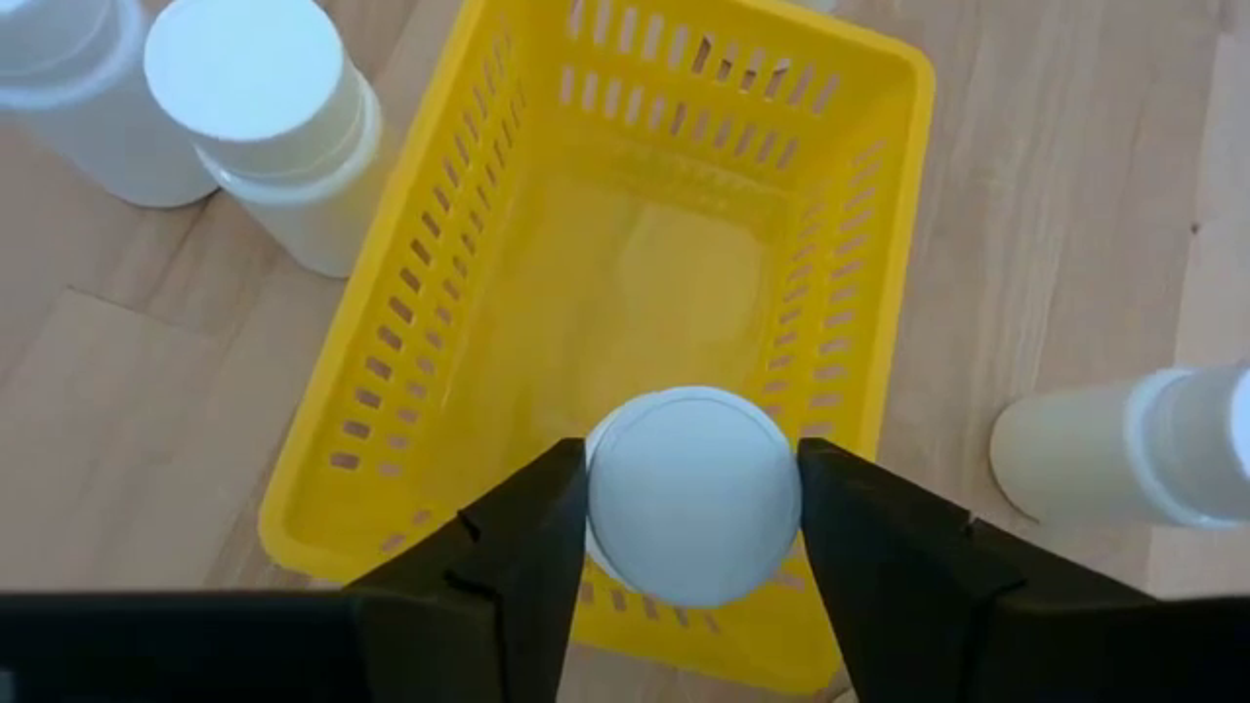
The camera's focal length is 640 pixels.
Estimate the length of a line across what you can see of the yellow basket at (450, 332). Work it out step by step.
Physical span: about 11.4 cm
Opposite edges: (360, 260), (894, 345)
Span in the image = sqrt((894 - 360)^2 + (345 - 260)^2) = 541 px
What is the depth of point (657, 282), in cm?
19.6
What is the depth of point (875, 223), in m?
0.153
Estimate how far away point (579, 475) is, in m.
0.092
